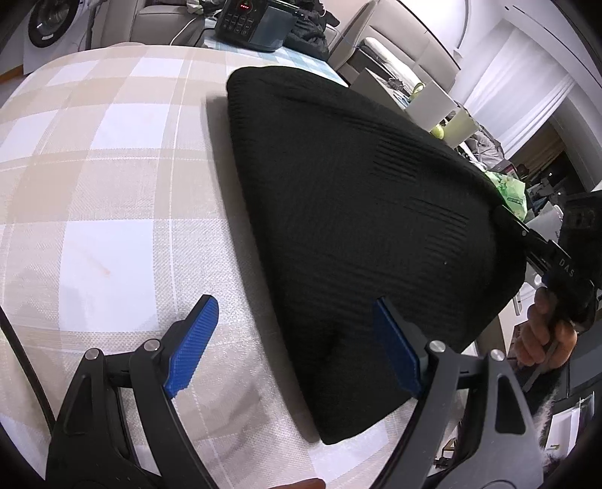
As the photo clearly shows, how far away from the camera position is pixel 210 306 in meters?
0.118

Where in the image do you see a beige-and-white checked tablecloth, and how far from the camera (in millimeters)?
(112, 180), 158 millimeters

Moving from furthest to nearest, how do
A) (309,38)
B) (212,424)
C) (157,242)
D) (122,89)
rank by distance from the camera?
(309,38) > (122,89) > (157,242) > (212,424)

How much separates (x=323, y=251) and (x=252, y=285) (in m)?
0.063

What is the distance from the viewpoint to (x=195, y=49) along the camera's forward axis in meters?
0.343

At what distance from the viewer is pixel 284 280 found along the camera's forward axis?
0.159 m

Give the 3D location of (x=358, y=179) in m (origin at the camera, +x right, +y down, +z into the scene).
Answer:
(0.059, -0.053, 0.206)

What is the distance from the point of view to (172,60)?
287 millimetres

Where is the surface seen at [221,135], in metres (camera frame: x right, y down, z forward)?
(-0.088, -0.120, 0.247)

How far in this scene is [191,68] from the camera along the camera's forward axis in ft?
0.978

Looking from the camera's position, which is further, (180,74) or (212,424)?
(180,74)

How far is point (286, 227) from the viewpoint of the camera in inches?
6.82

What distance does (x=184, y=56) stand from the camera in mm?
310

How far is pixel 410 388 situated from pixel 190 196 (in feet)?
0.688

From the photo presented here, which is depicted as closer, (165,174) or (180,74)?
(165,174)

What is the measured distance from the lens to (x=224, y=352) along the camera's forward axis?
14.3 cm

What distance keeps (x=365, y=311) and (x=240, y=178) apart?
15.3 centimetres

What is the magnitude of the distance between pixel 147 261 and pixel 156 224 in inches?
1.29

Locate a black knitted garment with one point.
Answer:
(349,233)
